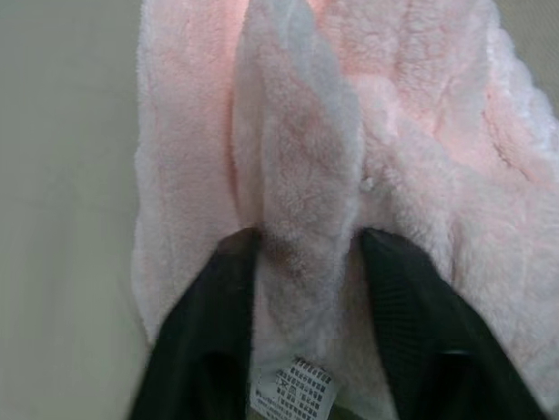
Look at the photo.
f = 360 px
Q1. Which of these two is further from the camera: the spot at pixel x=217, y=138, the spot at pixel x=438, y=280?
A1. the spot at pixel x=217, y=138

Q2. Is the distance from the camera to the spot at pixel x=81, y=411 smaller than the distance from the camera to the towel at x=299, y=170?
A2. no

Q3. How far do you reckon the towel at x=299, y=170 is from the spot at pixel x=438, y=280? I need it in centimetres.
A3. 3.8 cm

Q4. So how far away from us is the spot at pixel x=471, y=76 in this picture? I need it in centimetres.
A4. 9.2 cm

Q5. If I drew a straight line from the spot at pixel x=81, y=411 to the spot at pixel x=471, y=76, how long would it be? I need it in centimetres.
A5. 18.5 cm

